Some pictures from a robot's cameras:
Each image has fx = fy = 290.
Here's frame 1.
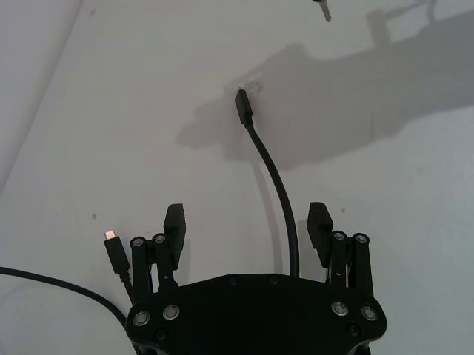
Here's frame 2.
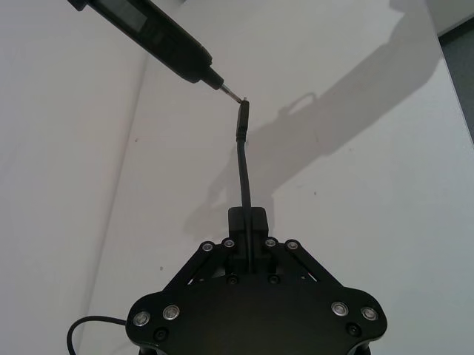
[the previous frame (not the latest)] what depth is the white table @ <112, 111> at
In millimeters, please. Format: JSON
{"estimate_mm": 356}
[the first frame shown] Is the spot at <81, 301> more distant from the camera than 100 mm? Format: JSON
{"estimate": true}
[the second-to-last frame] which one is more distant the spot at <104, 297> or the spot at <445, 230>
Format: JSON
{"estimate": "spot at <104, 297>"}
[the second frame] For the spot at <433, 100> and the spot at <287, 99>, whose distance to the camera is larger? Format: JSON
{"estimate": "spot at <287, 99>"}
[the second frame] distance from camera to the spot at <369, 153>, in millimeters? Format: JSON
{"estimate_mm": 285}
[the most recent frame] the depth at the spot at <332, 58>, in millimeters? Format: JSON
{"estimate_mm": 372}
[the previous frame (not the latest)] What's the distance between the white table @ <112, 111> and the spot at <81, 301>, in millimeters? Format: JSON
{"estimate_mm": 216}
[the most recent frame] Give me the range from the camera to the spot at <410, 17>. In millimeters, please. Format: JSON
{"estimate_mm": 321}
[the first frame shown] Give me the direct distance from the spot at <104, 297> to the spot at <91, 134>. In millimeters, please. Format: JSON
{"estimate_mm": 193}
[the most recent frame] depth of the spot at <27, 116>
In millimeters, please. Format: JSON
{"estimate_mm": 540}
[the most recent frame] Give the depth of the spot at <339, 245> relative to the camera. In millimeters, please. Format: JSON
{"estimate_mm": 264}
